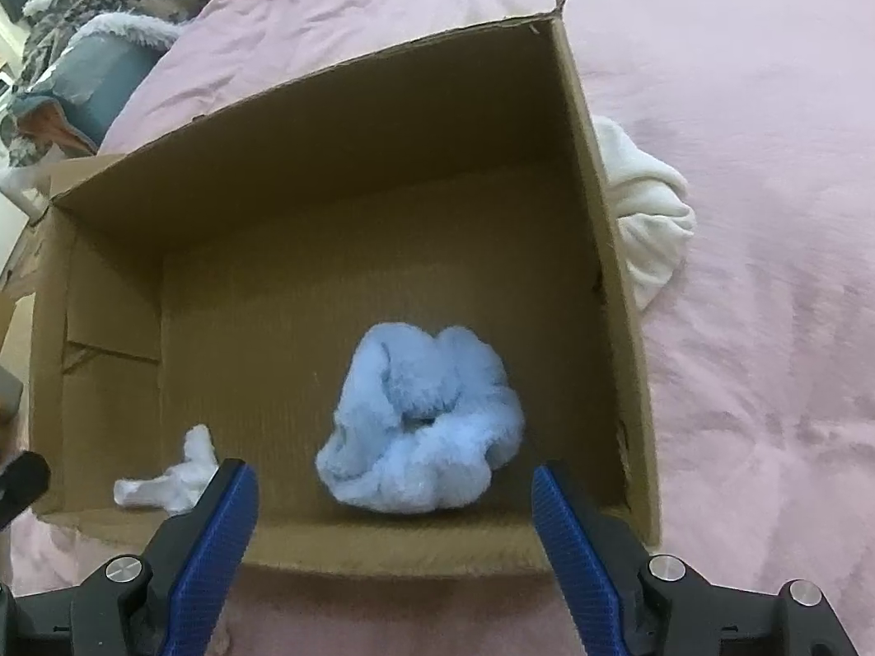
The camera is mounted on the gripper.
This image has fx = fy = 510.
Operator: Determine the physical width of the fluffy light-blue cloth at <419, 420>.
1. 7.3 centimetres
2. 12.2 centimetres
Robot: 1
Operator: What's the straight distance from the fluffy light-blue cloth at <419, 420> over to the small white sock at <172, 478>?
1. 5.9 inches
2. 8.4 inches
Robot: 1
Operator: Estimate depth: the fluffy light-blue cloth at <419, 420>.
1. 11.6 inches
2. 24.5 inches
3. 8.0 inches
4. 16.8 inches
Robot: 3
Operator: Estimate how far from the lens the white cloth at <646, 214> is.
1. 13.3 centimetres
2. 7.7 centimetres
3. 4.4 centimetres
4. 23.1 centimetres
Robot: 4
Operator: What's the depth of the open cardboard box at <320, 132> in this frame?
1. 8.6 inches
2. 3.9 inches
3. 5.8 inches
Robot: 1
